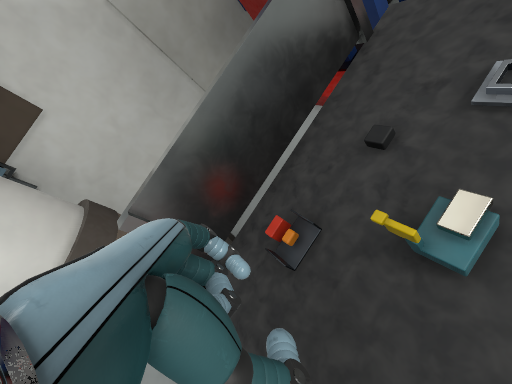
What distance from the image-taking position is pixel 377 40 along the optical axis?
0.751m

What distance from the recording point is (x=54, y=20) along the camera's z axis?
9.335 feet

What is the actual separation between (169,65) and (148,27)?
0.519m

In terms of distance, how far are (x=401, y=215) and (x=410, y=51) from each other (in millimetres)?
479

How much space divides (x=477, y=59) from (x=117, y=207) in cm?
442.3

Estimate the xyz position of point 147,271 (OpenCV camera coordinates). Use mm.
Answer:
(-34, 25, 75)

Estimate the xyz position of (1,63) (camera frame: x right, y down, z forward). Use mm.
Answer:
(-2916, -1472, 2731)

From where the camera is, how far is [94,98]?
329.5 cm

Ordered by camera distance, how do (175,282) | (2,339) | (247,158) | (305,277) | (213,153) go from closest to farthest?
(2,339) → (175,282) → (305,277) → (213,153) → (247,158)

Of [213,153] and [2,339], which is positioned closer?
[2,339]

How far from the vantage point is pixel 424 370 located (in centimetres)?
35.9

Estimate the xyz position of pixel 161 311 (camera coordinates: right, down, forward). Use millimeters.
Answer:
(-27, 35, 69)

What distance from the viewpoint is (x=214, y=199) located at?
2.237 feet

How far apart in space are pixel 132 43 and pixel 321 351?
4.154 meters

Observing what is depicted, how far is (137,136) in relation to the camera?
374.1 cm

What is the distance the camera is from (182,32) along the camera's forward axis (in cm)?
352.0

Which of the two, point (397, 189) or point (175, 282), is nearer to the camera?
point (175, 282)

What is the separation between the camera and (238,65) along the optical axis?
23.25 inches

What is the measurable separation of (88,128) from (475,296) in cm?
417.8

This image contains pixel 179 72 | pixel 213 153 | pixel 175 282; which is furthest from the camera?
pixel 179 72

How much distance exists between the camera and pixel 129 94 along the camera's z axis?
3.500m

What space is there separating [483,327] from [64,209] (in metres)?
1.463

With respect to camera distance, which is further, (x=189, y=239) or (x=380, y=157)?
(x=380, y=157)
